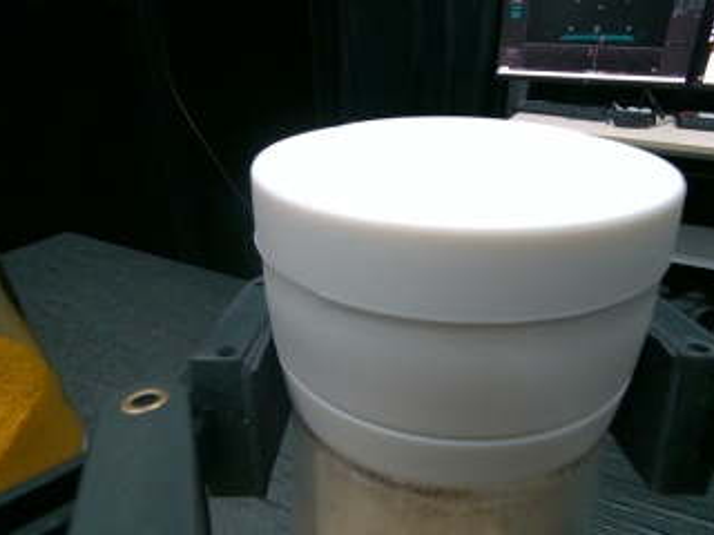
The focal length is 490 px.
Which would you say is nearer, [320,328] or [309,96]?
[320,328]

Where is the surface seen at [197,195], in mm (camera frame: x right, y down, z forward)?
(-434, -199, 1364)

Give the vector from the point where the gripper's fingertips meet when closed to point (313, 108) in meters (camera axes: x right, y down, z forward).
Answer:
(-0.120, -0.393, 1.073)

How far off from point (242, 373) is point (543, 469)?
0.043 meters

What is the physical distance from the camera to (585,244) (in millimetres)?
48

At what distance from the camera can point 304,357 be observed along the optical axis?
0.064m

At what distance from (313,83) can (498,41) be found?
1192mm

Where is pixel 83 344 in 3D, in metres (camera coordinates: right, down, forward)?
(-0.138, 0.039, 0.256)

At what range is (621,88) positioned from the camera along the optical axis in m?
1.944

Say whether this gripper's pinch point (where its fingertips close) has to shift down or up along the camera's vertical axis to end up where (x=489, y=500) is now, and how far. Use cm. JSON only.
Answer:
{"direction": "down", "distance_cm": 2.5}

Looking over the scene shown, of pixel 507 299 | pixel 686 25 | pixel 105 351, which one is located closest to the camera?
pixel 507 299

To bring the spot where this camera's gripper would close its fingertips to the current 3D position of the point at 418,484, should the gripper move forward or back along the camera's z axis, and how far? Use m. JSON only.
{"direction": "back", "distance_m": 0.048}

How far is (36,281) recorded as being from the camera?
0.317 metres

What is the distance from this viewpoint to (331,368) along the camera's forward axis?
0.061m

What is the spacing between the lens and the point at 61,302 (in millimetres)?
294

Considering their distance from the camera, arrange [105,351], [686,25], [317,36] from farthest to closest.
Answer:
[686,25] → [317,36] → [105,351]

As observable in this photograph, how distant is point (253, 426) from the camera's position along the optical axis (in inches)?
2.76

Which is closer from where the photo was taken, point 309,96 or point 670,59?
point 309,96

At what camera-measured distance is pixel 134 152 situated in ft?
4.357

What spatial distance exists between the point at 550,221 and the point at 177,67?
1365 millimetres

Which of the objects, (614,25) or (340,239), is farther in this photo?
(614,25)

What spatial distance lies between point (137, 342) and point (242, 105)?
1085mm

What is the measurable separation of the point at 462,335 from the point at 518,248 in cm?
1.1

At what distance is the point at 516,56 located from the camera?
198.2 cm

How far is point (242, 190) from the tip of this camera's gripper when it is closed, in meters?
1.277

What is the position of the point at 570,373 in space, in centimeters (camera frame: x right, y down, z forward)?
(2.6, 1.3, 5.6)

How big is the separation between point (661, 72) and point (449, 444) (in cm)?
232.7
